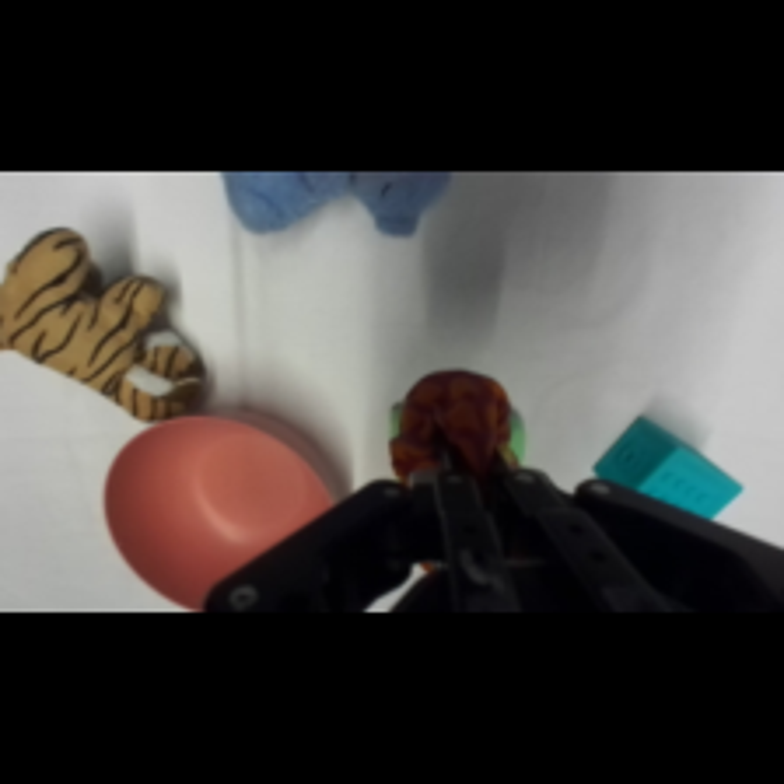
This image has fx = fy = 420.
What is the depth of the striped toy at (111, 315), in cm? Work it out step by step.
Physical span ≈ 7.6 cm
Endpoints: (79, 380), (133, 274)
Apparent span = sqrt((133 - 79)^2 + (380 - 274)^2) = 119 px
Depth = focal length * physical span / apparent span = 420 * 7.6 / 119 = 26.8 cm
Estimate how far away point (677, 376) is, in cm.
30.0
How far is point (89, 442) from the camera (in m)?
0.356
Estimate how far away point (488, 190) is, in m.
0.273
